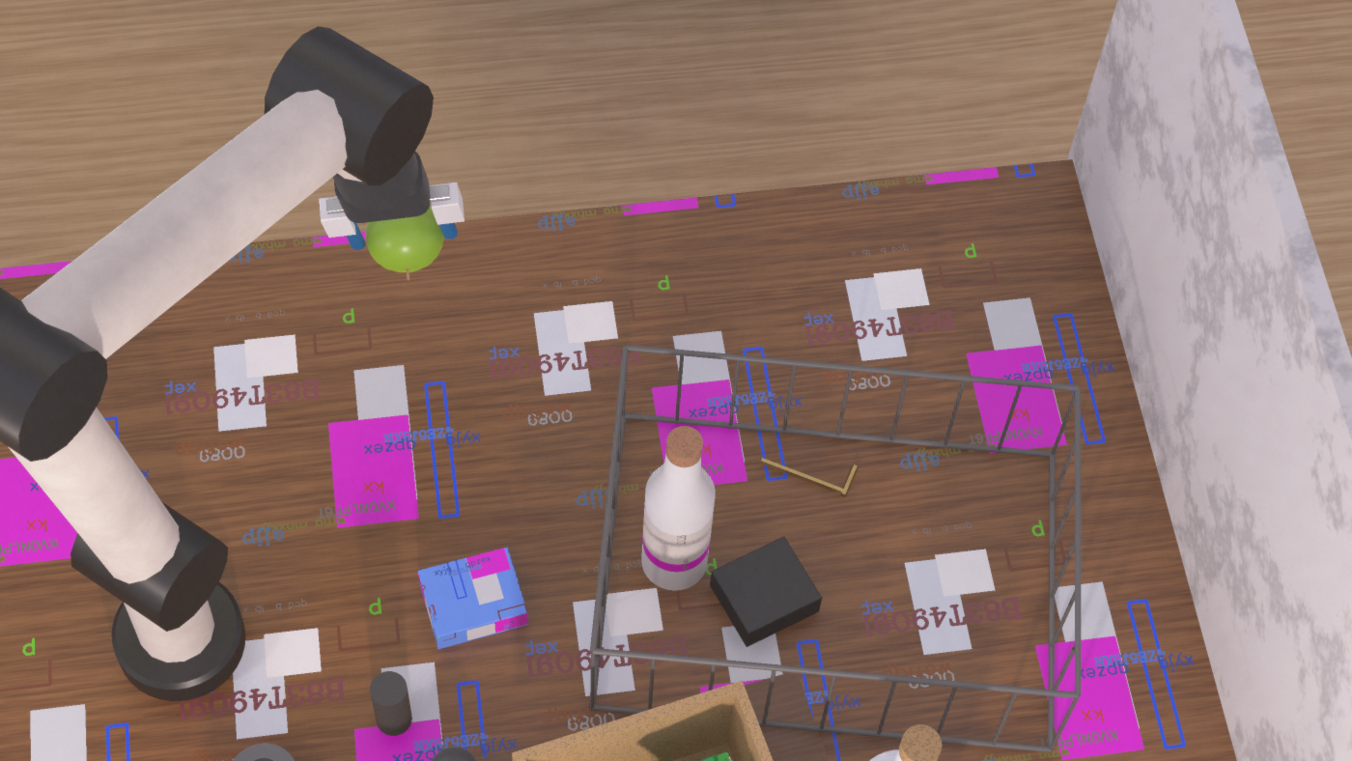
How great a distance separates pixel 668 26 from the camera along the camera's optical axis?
11.160 ft

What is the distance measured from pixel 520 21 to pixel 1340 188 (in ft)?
3.89

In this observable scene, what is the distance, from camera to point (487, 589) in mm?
2093

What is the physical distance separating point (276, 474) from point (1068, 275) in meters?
0.79

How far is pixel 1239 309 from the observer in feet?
6.36

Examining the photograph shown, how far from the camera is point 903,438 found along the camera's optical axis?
220.8 cm

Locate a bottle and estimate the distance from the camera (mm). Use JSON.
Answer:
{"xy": [678, 514], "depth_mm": 2002}

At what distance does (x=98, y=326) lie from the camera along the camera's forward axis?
5.201 feet

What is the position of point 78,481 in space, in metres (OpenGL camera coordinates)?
(-0.426, -0.072, -1.684)

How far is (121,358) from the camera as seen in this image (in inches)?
87.62

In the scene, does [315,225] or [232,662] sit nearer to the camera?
[232,662]

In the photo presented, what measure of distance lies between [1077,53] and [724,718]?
1684 millimetres

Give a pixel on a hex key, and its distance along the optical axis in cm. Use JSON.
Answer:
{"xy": [814, 480], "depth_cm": 218.3}

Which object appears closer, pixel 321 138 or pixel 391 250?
pixel 321 138

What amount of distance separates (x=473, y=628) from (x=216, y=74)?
1488mm

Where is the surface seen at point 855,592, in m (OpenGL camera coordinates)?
(0.162, -0.192, -2.136)

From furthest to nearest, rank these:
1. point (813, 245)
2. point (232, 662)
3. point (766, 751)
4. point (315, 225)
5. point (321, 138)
point (315, 225) > point (813, 245) > point (232, 662) > point (766, 751) > point (321, 138)

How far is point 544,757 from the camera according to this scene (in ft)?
6.33

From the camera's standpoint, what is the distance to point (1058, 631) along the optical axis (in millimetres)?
2078
